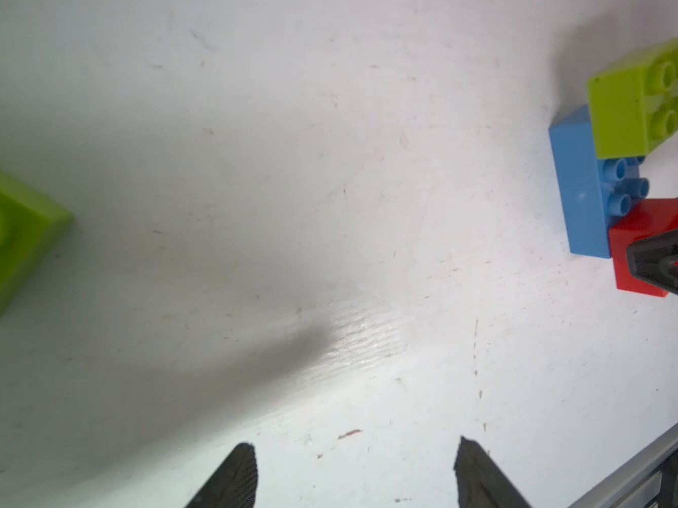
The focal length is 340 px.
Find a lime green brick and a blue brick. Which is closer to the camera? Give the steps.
Lime green brick: pixel (641, 103), depth ≈ 12.5 cm
Blue brick: pixel (600, 186), depth ≈ 14.9 cm
Depths: 12.5 < 14.9
Closer to the camera: lime green brick
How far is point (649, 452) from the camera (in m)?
0.26
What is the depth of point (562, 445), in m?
0.20
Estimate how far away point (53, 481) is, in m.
0.10
